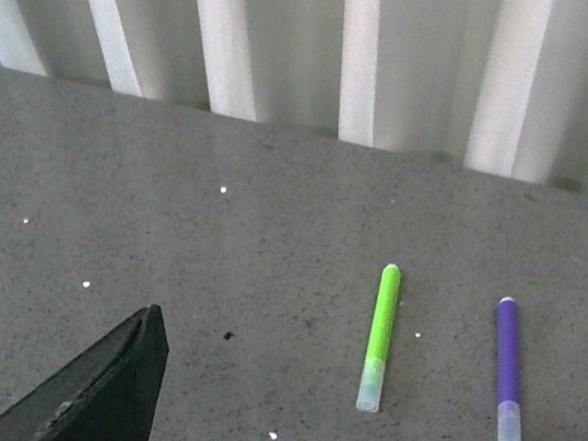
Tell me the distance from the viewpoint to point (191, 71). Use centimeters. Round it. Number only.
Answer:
72
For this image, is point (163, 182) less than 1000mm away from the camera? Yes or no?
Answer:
yes
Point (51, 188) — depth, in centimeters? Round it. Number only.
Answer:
61
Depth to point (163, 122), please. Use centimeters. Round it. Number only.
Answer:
69
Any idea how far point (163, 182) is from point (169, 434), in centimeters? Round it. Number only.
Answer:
27
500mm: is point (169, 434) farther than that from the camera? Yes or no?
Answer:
no
